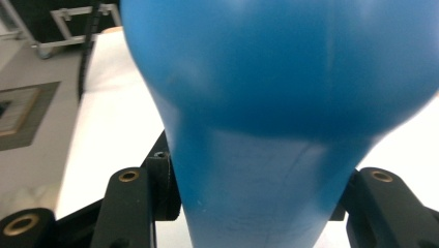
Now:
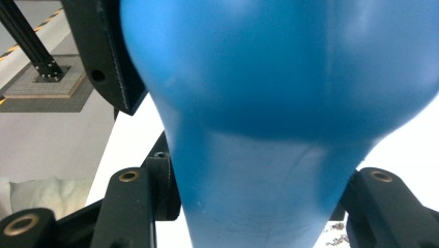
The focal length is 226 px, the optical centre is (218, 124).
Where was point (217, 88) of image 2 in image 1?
moved
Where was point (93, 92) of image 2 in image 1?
[43, 123]
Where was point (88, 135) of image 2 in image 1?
[45, 166]
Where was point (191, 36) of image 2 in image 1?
moved
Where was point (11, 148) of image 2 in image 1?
out of view
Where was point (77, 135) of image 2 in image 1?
[32, 169]
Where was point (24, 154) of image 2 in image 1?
out of view
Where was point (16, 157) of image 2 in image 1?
out of view
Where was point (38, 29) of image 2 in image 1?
out of view
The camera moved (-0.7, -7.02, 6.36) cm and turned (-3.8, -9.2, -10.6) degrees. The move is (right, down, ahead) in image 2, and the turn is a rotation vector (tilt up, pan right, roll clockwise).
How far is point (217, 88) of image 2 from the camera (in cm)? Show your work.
Match in image 1: it moved, so can't triangulate
Depth ≈ 3.8 cm
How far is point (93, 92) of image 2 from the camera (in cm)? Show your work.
Match in image 1: (43, 123)
Lens distortion: small
Without the rotation = (43, 123) rotated by (3.8, 9.2, 10.6) degrees = (98, 83)
Disparity in y = 83 − 92 = -9 px, too small to triangulate
Depth ≈ 135.6 cm
